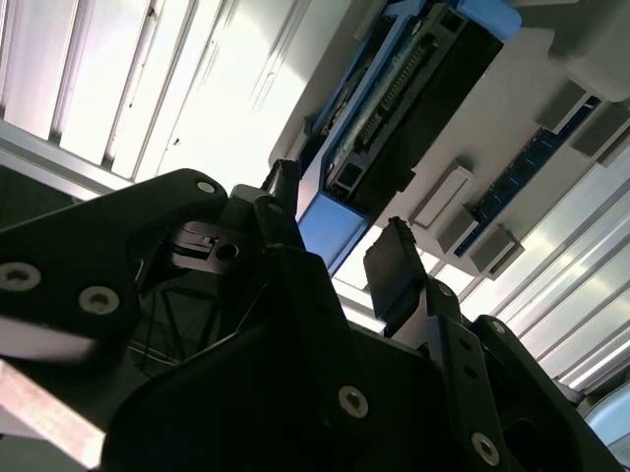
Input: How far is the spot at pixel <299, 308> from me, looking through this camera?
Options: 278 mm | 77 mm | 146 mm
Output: 77 mm
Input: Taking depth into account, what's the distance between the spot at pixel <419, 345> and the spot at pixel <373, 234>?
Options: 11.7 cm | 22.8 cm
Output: 22.8 cm
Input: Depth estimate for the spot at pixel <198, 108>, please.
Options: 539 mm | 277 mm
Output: 277 mm
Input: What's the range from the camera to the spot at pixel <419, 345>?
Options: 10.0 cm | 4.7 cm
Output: 10.0 cm
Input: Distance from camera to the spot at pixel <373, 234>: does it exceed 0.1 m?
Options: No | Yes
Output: Yes
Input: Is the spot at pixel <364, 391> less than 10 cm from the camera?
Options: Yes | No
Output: Yes
